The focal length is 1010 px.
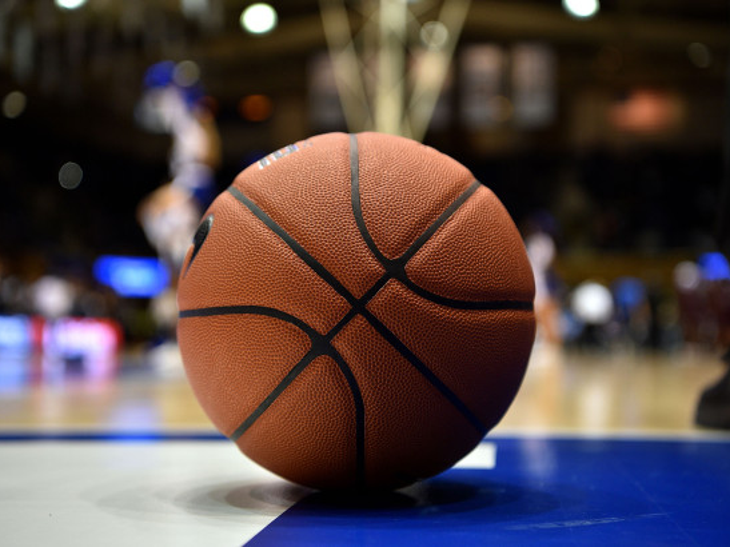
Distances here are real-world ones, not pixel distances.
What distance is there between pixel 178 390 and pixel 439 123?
1660 cm

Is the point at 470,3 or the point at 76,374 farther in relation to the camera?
the point at 470,3

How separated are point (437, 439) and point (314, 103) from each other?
2058 centimetres

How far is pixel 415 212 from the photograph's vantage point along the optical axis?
2173mm

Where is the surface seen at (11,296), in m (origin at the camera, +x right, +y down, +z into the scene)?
(-5.75, 0.38, 16.28)

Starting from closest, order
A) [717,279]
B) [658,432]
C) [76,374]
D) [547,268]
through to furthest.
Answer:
[658,432], [76,374], [547,268], [717,279]

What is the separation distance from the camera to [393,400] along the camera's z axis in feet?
6.90

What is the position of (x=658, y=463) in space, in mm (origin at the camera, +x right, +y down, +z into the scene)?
(840, 544, 2887)

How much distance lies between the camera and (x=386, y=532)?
6.15 feet

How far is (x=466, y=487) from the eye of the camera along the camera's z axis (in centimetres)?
245

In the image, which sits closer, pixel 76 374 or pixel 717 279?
pixel 76 374

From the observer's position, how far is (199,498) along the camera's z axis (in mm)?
2312

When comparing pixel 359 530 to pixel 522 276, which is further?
pixel 522 276

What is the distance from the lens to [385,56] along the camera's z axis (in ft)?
41.0

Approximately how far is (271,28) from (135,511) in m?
18.1

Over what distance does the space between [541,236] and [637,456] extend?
24.0 feet

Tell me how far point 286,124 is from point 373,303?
68.1 feet

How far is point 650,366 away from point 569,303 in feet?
25.4

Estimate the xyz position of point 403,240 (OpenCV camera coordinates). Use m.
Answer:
(0.08, -0.07, 2.13)

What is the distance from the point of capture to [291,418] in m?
2.15

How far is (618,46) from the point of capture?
1940 cm

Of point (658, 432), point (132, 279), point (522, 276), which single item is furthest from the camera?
point (132, 279)

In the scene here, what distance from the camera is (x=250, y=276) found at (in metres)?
2.16
